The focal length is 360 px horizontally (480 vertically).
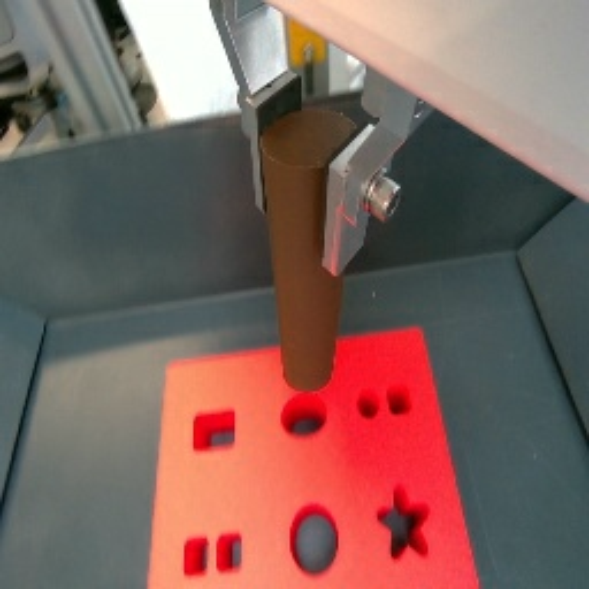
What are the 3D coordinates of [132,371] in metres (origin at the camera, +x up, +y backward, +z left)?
(-0.061, -0.377, 0.164)

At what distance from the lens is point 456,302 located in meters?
0.372

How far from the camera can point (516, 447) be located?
311 millimetres

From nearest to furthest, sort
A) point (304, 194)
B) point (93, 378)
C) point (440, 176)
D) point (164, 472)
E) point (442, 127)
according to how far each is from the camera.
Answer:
point (304, 194) → point (164, 472) → point (442, 127) → point (440, 176) → point (93, 378)

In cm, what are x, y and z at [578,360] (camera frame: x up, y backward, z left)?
(-4.4, -31.7, -25.9)

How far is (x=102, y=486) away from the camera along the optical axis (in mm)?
332

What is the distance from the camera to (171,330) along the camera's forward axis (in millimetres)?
393

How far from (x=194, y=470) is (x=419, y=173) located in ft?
0.904

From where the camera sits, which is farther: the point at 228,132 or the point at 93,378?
the point at 93,378

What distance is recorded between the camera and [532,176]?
1.095 ft

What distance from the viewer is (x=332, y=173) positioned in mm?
112

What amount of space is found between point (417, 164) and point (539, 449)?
21.6 cm

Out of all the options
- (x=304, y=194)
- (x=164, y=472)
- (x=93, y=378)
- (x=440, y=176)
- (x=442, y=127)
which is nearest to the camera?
(x=304, y=194)

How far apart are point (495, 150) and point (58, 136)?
148.6 cm

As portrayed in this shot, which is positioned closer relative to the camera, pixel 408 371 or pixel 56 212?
pixel 408 371

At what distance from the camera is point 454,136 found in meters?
0.310

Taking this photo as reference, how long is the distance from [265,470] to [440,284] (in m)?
0.236

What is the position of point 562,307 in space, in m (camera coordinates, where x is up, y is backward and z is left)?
(-0.009, -0.335, -0.259)

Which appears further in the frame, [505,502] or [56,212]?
[56,212]

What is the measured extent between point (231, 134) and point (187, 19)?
146 millimetres

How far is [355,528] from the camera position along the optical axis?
0.838 ft

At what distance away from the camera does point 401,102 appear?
97 millimetres

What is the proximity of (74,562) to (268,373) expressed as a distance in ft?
0.684
